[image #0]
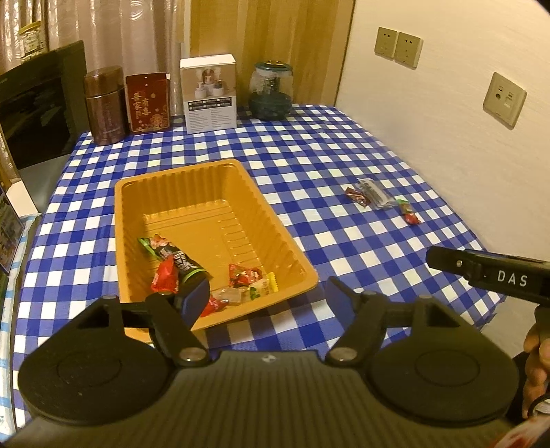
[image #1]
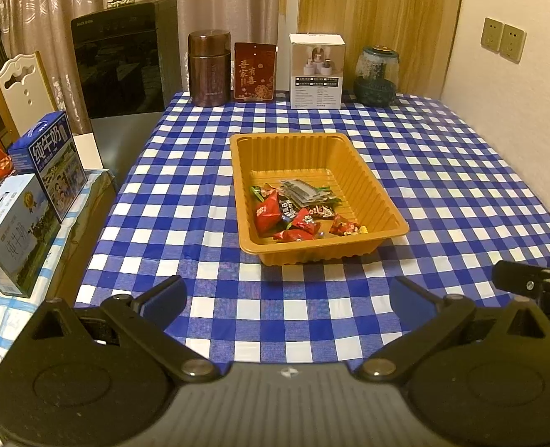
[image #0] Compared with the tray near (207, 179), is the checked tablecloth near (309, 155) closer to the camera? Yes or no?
No
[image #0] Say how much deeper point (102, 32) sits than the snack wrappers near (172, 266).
63.9 cm
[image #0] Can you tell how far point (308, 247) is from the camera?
38.5 cm
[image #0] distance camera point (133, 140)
57.7 cm
